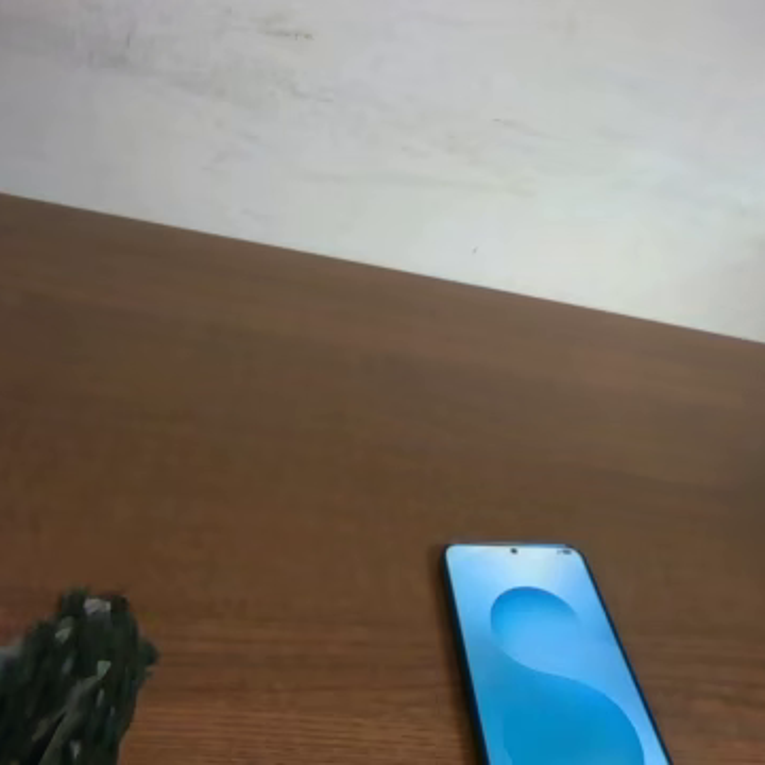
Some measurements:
(1) How far ahead along the tool axis is the phone near (557,700) from the TCP in inches?
Solution: approx. 4.9 in
(2) To point directly at the phone near (557,700), which way does the arm need to shift in the wrist camera view, upward or downward?
Solution: down
(3) how far left or right do the fingers have to go to be in line with the phone near (557,700)
Give it in inches.
Solution: right 1.4 in
